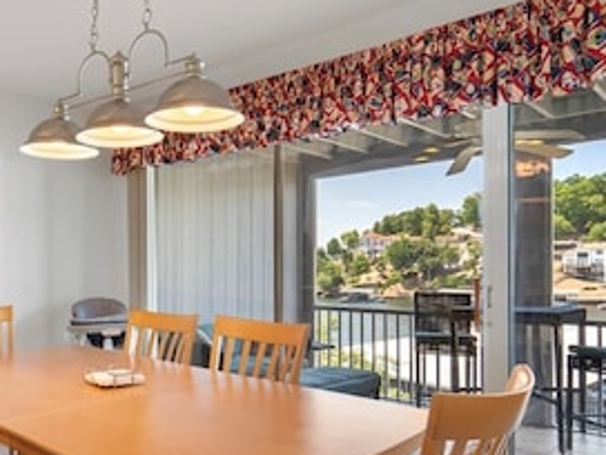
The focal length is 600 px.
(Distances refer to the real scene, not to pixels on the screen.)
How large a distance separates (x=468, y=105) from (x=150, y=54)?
1.70 meters

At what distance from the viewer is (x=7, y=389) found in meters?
1.83

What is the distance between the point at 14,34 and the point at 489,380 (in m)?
2.87

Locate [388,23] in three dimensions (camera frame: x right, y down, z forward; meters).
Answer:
(0.37, -1.00, 3.22)

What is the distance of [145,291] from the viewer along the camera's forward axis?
172 inches

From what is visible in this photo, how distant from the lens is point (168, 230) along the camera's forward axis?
4.42 metres

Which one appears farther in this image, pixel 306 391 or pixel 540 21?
pixel 540 21

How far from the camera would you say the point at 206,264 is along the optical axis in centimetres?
424

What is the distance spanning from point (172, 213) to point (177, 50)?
1.41 metres

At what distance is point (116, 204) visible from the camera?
458 centimetres

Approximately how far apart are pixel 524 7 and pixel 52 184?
302 cm

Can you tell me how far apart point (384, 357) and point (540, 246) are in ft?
5.02

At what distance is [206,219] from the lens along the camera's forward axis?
14.0ft

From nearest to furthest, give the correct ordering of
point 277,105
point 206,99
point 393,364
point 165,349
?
1. point 206,99
2. point 165,349
3. point 277,105
4. point 393,364

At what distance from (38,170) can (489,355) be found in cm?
305

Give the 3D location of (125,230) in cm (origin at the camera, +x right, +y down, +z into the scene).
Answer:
(-143, 2, 458)

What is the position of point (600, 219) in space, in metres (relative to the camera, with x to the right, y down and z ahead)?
(1.23, -0.02, 3.03)

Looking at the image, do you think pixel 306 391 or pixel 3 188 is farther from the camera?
pixel 3 188

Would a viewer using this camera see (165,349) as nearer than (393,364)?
Yes

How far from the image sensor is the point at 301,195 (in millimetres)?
4009

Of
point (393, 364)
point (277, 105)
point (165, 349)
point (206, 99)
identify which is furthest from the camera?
point (393, 364)

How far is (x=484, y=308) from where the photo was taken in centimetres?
305

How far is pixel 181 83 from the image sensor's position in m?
1.88
